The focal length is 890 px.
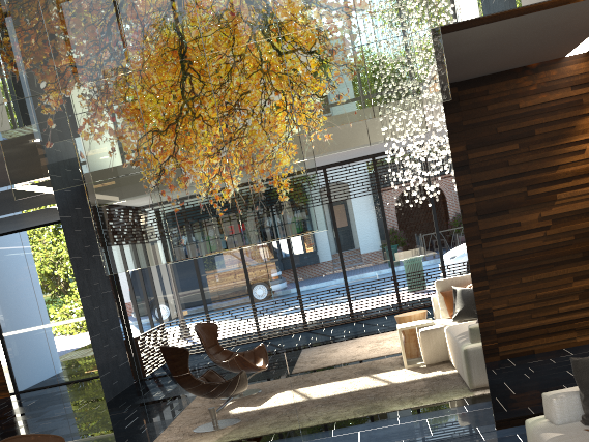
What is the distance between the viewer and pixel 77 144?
566 centimetres

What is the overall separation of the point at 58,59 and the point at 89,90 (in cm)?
25

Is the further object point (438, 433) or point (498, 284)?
point (498, 284)

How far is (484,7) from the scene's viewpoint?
21.0ft

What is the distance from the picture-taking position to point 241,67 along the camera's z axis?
5592 millimetres

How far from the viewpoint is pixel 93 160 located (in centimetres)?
565

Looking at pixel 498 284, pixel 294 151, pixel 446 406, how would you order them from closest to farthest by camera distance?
pixel 294 151, pixel 446 406, pixel 498 284

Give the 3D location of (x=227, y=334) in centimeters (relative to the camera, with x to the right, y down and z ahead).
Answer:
(-49, 82, 651)

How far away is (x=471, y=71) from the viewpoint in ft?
29.1

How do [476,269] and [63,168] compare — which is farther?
[476,269]

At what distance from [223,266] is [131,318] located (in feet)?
2.56

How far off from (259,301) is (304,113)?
60.9 inches

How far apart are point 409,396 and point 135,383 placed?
2038 millimetres

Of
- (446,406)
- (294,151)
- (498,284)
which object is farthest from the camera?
(498,284)

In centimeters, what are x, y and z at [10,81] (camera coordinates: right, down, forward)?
(-172, -82, 569)

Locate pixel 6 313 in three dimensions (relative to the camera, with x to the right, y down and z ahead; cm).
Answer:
(-517, 163, 1597)

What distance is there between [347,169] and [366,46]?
1.12 m

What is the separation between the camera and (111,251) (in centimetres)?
564

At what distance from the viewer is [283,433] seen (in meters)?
6.48

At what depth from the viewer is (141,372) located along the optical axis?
21.5 feet

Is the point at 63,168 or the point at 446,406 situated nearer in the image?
the point at 63,168

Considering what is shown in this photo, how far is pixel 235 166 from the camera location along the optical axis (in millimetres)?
5589

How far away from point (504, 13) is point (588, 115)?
123 inches
